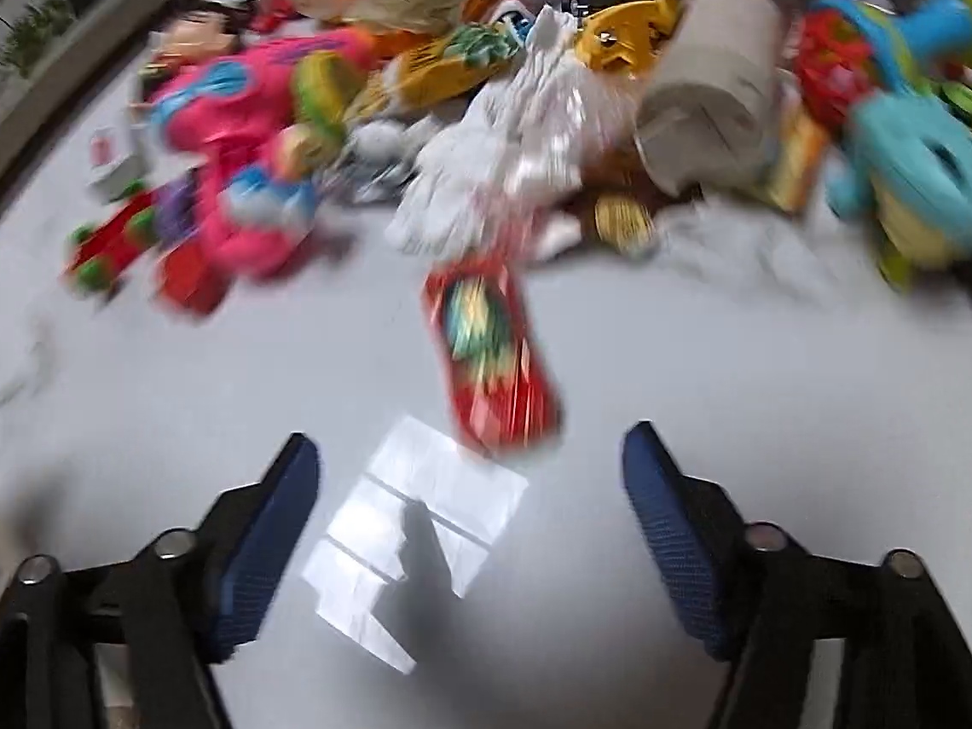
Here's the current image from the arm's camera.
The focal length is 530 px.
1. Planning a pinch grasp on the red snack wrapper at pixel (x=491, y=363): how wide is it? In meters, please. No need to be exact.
roughly 0.03 meters
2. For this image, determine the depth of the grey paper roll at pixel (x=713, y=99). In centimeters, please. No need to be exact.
15 centimeters from the camera.
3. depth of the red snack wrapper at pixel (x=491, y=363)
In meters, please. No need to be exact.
It's about 0.16 meters away.
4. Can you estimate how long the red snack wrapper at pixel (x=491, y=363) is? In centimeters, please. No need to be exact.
My estimate is 7 centimeters.
